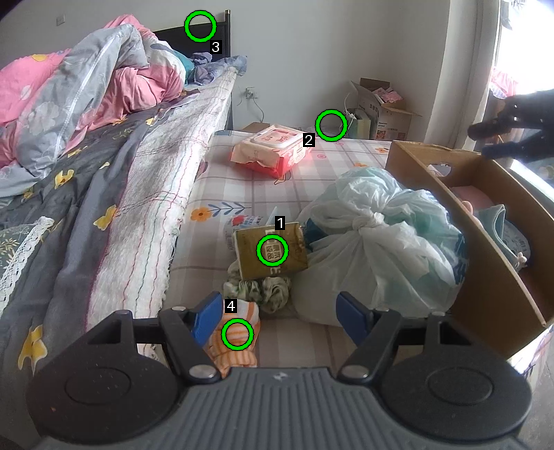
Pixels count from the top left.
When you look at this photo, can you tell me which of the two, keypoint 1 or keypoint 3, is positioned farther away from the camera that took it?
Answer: keypoint 3
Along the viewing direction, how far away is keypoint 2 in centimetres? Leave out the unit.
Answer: 191.6
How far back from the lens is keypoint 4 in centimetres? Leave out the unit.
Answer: 22.0
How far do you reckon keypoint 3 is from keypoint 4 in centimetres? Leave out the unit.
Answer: 191.0
